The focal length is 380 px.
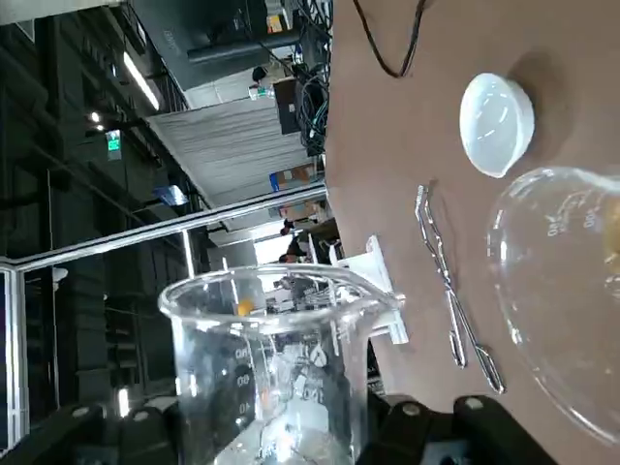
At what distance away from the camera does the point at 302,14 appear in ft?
2.969

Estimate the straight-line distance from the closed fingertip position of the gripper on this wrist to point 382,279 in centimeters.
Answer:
61.6

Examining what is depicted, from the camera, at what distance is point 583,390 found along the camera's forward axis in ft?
0.758

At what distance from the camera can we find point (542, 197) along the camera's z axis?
22.8 centimetres

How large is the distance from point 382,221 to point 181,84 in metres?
0.830

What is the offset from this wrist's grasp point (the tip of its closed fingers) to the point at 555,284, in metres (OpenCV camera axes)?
(0.164, -0.023, 0.081)

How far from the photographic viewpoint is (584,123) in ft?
0.663

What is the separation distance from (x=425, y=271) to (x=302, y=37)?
72.0cm

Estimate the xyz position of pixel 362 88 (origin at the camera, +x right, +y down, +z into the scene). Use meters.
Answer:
(0.082, -0.231, 0.595)

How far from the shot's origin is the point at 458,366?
482 millimetres

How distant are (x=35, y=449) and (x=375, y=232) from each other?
0.695 m

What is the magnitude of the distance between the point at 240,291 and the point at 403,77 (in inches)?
14.94

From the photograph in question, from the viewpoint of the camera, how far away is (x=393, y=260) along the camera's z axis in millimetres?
670

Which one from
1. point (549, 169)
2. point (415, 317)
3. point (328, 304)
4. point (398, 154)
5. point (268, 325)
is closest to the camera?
point (268, 325)

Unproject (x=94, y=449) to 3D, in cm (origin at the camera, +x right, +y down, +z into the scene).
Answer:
(-5.3, 5.2, 9.0)

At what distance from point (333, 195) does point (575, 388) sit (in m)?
1.004

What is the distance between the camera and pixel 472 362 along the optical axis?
1.425ft

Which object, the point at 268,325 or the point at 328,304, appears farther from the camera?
the point at 328,304

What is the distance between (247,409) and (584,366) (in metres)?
0.230

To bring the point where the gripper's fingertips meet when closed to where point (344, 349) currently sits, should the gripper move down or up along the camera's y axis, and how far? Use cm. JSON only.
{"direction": "up", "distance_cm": 2.4}

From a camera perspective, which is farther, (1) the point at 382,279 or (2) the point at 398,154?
(1) the point at 382,279

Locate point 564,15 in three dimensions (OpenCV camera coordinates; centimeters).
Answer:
(13.5, -11.6, 19.9)

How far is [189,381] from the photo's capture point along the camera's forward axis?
99mm

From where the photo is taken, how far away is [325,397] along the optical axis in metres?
0.098

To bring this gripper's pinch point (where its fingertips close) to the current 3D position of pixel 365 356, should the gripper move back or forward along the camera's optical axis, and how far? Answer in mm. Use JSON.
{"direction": "back", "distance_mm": 47}

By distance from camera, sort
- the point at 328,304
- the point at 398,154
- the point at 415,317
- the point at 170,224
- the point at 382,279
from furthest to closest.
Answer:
the point at 170,224 > the point at 382,279 > the point at 415,317 > the point at 398,154 > the point at 328,304

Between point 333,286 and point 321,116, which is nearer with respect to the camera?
point 333,286
